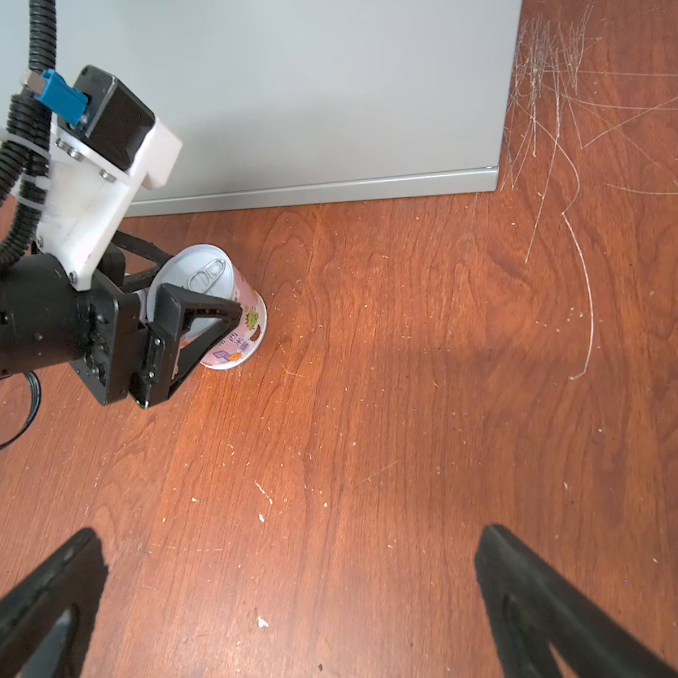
the pink can @ [199, 269] horizontal side vs hand: left
the pink can @ [199, 269] approach depth from fingertips (cm): 21.9
